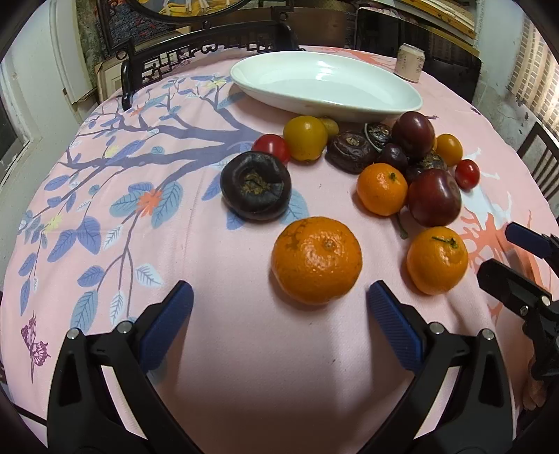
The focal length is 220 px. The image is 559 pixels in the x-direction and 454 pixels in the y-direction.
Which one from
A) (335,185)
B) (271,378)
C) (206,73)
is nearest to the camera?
(271,378)

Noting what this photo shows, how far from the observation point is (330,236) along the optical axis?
0.316 ft

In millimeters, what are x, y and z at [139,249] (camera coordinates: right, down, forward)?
(-97, 19, 125)

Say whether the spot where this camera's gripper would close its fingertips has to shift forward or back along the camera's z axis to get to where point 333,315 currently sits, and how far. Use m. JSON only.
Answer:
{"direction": "back", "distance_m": 0.026}

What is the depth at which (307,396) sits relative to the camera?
3.14 inches

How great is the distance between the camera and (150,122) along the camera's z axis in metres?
0.23

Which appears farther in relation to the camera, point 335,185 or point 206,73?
point 206,73

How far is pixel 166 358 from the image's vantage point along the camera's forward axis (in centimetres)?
8.8

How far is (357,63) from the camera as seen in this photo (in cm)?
28.7

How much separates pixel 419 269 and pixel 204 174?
0.540 feet

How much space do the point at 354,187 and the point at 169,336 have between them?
15.4 cm

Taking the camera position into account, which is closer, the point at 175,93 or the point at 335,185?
the point at 335,185

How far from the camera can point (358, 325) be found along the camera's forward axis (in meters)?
0.10

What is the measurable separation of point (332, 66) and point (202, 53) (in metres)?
0.27

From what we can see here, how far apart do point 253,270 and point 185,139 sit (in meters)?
0.15

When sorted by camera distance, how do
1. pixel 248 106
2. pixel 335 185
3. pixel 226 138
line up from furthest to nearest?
pixel 248 106, pixel 226 138, pixel 335 185

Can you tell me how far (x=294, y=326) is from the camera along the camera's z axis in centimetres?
10.2

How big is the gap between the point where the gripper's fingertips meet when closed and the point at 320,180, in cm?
7.9

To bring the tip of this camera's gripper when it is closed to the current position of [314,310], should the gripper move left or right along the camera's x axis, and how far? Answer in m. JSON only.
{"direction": "right", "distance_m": 0.019}

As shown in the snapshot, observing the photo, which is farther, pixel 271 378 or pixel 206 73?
pixel 206 73

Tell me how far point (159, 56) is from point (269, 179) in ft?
1.37

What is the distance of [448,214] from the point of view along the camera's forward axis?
100 millimetres

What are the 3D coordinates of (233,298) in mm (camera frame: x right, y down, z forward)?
(-25, 42, 110)

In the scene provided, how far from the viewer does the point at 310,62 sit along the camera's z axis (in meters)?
0.30

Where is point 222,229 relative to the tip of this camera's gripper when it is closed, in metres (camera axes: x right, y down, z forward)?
(-0.036, -0.029, 0.003)

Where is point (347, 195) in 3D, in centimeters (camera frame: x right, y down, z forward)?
(5.0, -1.9, 15.2)

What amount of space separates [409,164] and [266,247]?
0.13 metres
